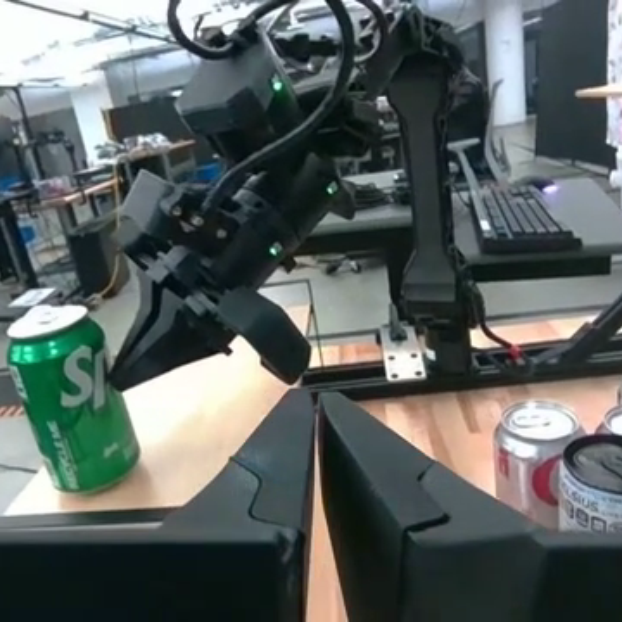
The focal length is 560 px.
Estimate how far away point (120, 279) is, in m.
4.697
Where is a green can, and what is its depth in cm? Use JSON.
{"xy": [57, 360], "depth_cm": 35.7}
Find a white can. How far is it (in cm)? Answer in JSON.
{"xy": [617, 482], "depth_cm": 29.6}
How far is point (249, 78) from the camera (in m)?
0.321
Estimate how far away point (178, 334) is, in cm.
36.5
